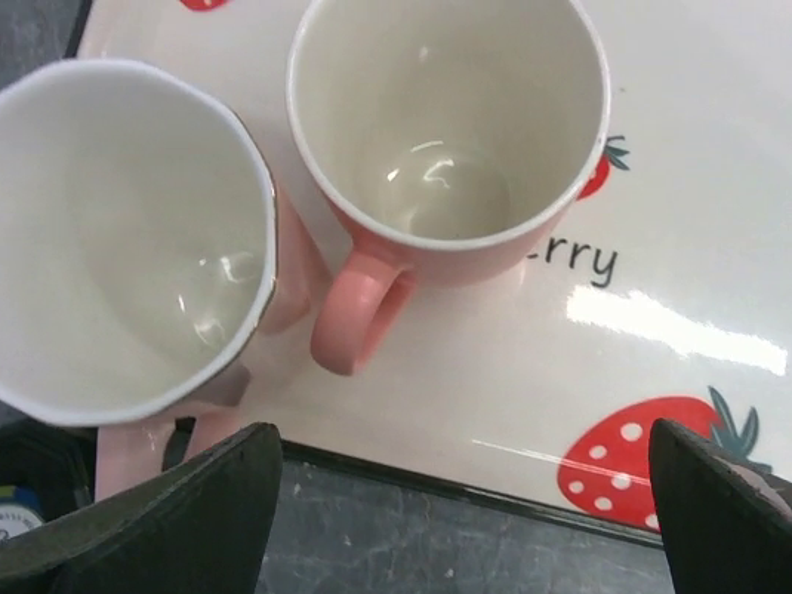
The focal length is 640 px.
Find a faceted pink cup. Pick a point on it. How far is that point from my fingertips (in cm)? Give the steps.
Where the fingertips would meet: at (462, 437), depth ~ 14.9 cm
Faceted pink cup: at (92, 236), depth ~ 19.0 cm
Forward = object depth - fingertip depth = 19.0 - 14.9 = 4.1 cm
Right of the fingertips ~ -11.1 cm
Down from the fingertips ~ -5.5 cm
Total distance = sqrt(forward**2 + right**2 + down**2) = sqrt(4.1**2 + (-11.1)**2 + (-5.5)**2) = 13.0 cm
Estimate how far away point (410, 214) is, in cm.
26.0
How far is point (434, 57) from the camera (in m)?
0.204
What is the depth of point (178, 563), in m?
0.096
